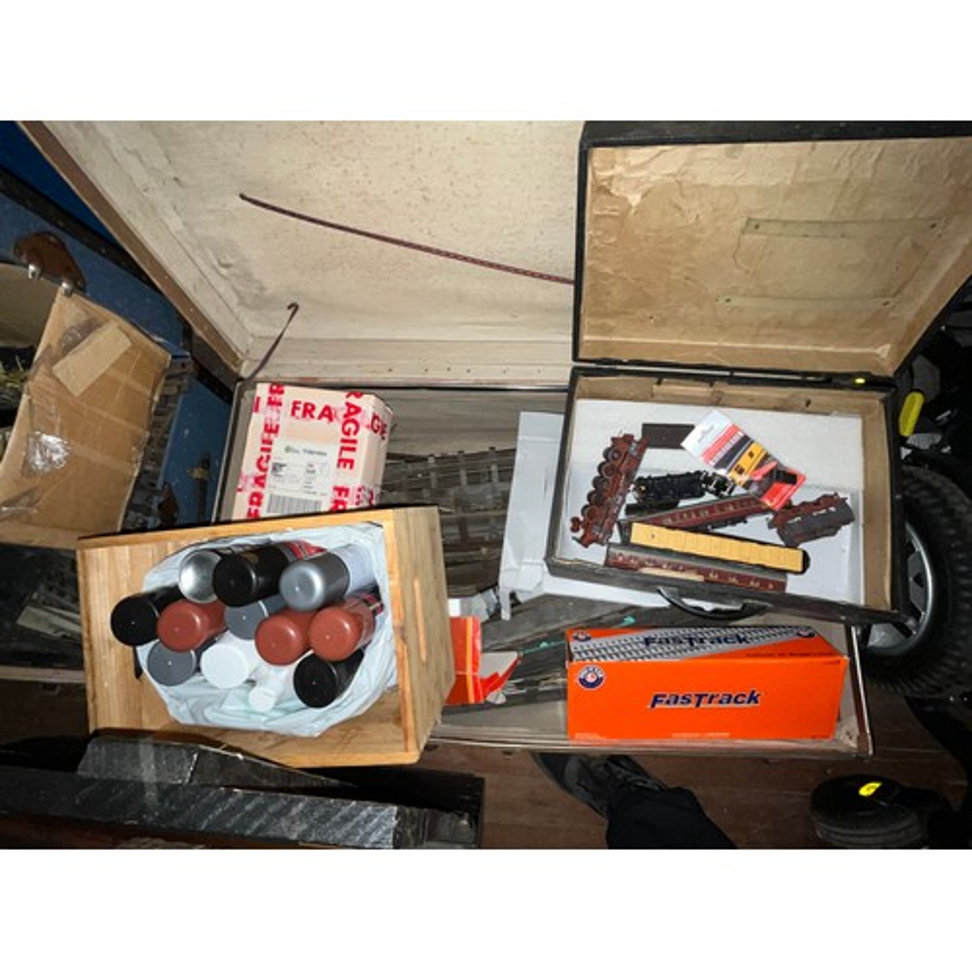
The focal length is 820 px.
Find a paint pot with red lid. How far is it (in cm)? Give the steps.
Position in the image: (345, 626)
Opposite edges: (313, 652), (380, 599)
Apparent span = sqrt((380 - 313)^2 + (652 - 599)^2) = 85 px
True span ≈ 8.2 cm
Depth = focal length * true span / apparent span = 820 * 8.2 / 85 = 79.1 cm
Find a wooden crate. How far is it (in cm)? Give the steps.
Position in the image: (339, 741)
Opposite edges: (86, 632), (451, 652)
Apparent span = sqrt((451 - 86)^2 + (652 - 632)^2) = 366 px
True span ≈ 40.8 cm
Depth = focal length * true span / apparent span = 820 * 40.8 / 366 = 91.4 cm
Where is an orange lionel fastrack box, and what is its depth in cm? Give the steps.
Position in the image: (702, 683)
Opposite edges: (568, 683), (842, 683)
Apparent span = 842 - 568 = 274 px
True span ≈ 36.7 cm
Depth = focal length * true span / apparent span = 820 * 36.7 / 274 = 109.8 cm
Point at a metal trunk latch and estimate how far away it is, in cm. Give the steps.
Position in the image: (49, 261)
Opposite edges: (20, 238), (84, 288)
Apparent span = sqrt((84 - 20)^2 + (288 - 238)^2) = 81 px
True span ≈ 10.0 cm
Depth = focal length * true span / apparent span = 820 * 10.0 / 81 = 101.2 cm
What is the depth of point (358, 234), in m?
1.07
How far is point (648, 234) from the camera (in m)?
0.93
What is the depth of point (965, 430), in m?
1.18
